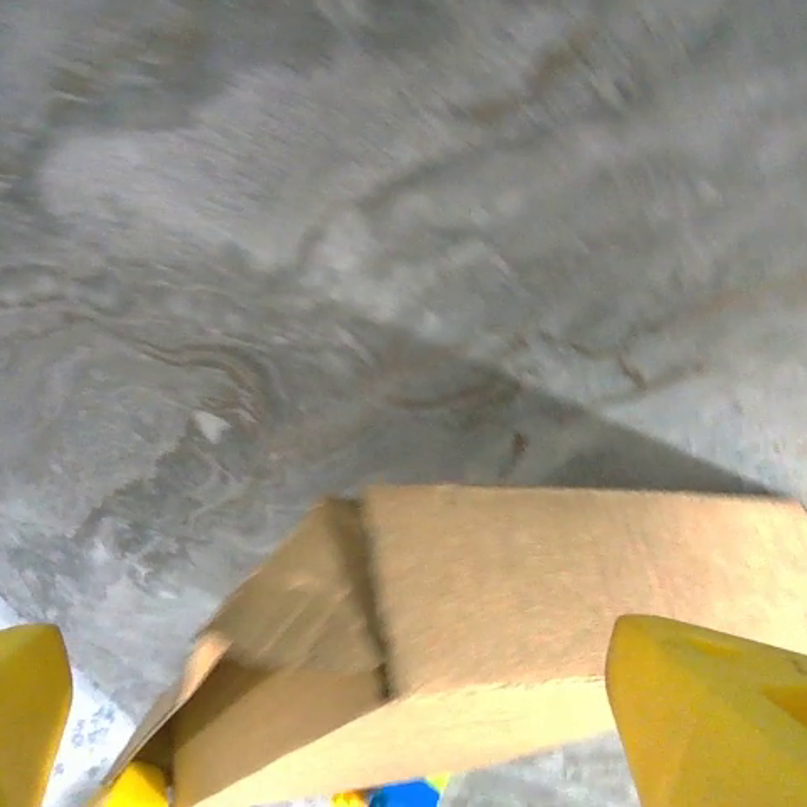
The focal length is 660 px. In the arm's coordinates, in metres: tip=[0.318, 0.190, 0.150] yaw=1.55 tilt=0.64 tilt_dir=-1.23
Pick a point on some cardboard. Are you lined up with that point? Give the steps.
Cardboard: at (424, 629)
Spot straight below the gripper: (605, 290)
Error right in the picture ≈ 0.002 m
Error up in the picture ≈ -0.025 m
Picture right, in the arm's axes = (cos(yaw), sin(yaw)) = (cos(1.55), sin(1.55)) = (0.021, 1.000)
Picture up, in the arm's axes = (-sin(yaw), cos(yaw)) = (-1.000, 0.021)
Move = error right * picture right + error up * picture up = 0.002 * (0.021, 1.000) + (-0.025) * (-1.000, 0.021) = (0.025, 0.001) m
Goal = tip + move = (0.318, 0.190) + (0.025, 0.001) = (0.343, 0.191) m
Length of the move = sqrt(0.025^2 + 0.001^2) = 0.025 m
Lined up (within 0.02 m)? 0.025 >= 0.02, so no
